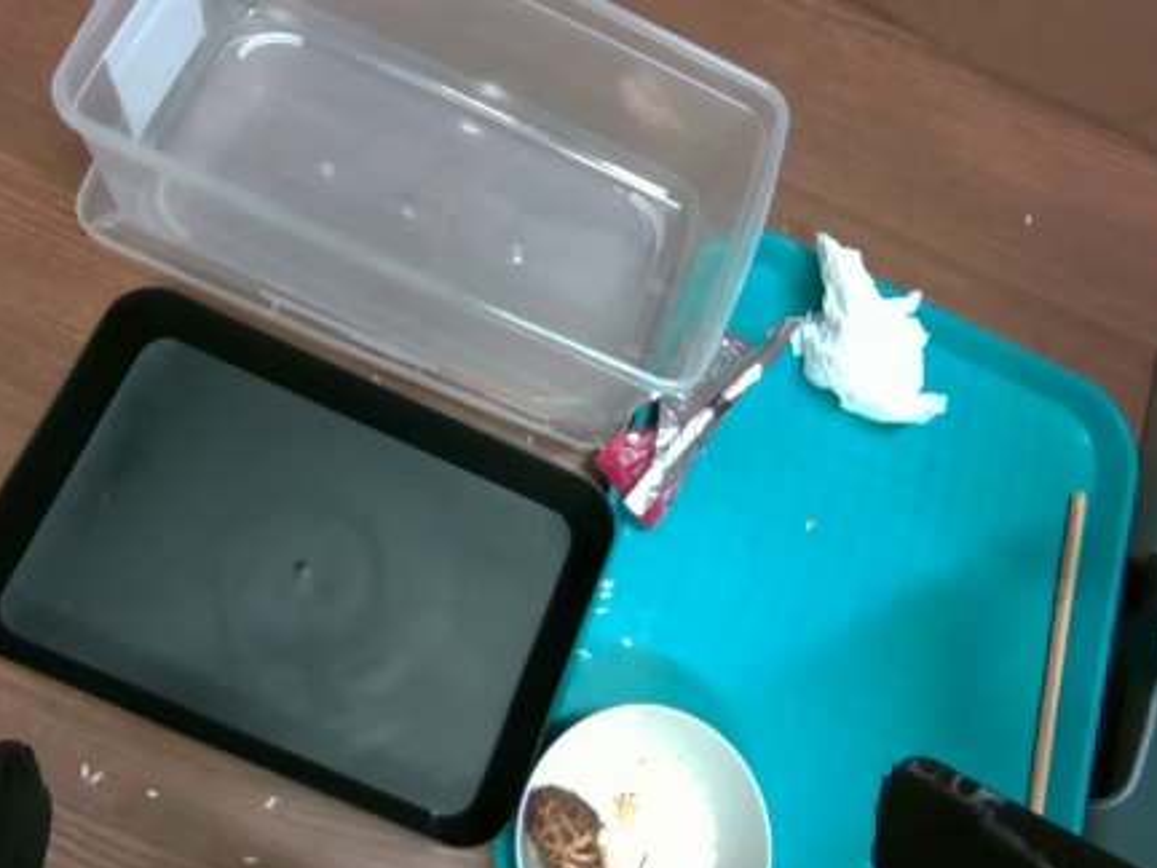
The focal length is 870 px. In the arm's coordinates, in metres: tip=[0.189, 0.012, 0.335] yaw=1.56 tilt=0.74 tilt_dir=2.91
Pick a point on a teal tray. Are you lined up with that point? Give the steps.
Teal tray: at (842, 633)
Where the gripper would land if lowered straight down: (320, 733)
Error right in the image ≈ 0.281 m
Error up in the image ≈ 0.055 m
Image right, in the arm's axes = (cos(yaw), sin(yaw)) = (cos(1.56), sin(1.56)) = (0.011, 1.000)
Image up, in the arm's axes = (-sin(yaw), cos(yaw)) = (-1.000, 0.011)
Move = error right × image right + error up × image up = 0.281 × (0.011, 1.000) + 0.055 × (-1.000, 0.011) = (-0.052, 0.282) m
Target = tip + move = (0.189, 0.012) + (-0.052, 0.282) = (0.137, 0.294) m
Distance to move = √((-0.052)² + 0.282²) = 0.287 m
Lined up (within 0.02 m)? 0.287 ≥ 0.02, so no
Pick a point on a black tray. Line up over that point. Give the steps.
Black tray: at (277, 558)
Where the gripper would land if lowered straight down: (320, 733)
Error right in the image ≈ -0.026 m
Error up in the image ≈ 0.084 m
Image right, in the arm's axes = (cos(yaw), sin(yaw)) = (cos(1.56), sin(1.56)) = (0.011, 1.000)
Image up, in the arm's axes = (-sin(yaw), cos(yaw)) = (-1.000, 0.011)
Move = error right × image right + error up × image up = -0.026 × (0.011, 1.000) + 0.084 × (-1.000, 0.011) = (-0.084, -0.025) m
Target = tip + move = (0.189, 0.012) + (-0.084, -0.025) = (0.105, -0.013) m
Distance to move = √((-0.084)² + (-0.025)²) = 0.088 m
Lined up to begin with (within 0.02 m)? 0.088 ≥ 0.02, so no
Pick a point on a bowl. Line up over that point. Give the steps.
Bowl: at (633, 735)
Where the gripper would land if lowered straight down: (320, 733)
Error right in the image ≈ 0.154 m
Error up in the image ≈ 0.001 m
Image right, in the arm's axes = (cos(yaw), sin(yaw)) = (cos(1.56), sin(1.56)) = (0.011, 1.000)
Image up, in the arm's axes = (-sin(yaw), cos(yaw)) = (-1.000, 0.011)
Move = error right × image right + error up × image up = 0.154 × (0.011, 1.000) + 0.001 × (-1.000, 0.011) = (0.001, 0.154) m
Target = tip + move = (0.189, 0.012) + (0.001, 0.154) = (0.190, 0.166) m
Distance to move = √(0.001² + 0.154²) = 0.154 m
Lined up to begin with (within 0.02 m)? 0.154 ≥ 0.02, so no
